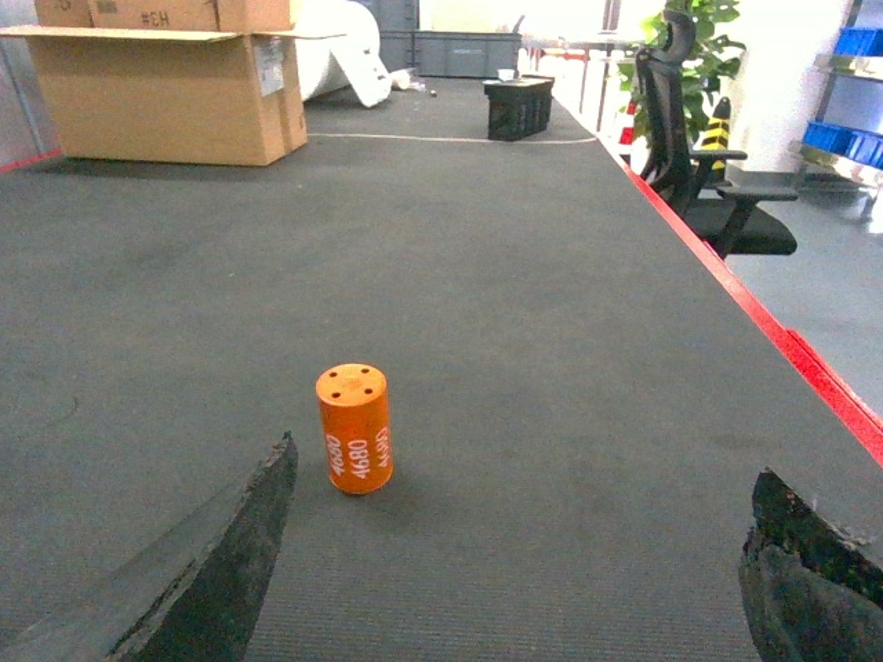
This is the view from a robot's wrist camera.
Q1. Figure out the length of the orange cap. In mm, please.
A1. Around 91 mm, longest side.

Q2. From this photo, how wide is the orange cap? In mm, please.
A2. It's about 42 mm across.

Q3. Say the depth of the orange cap. In mm, please.
A3. Approximately 350 mm.

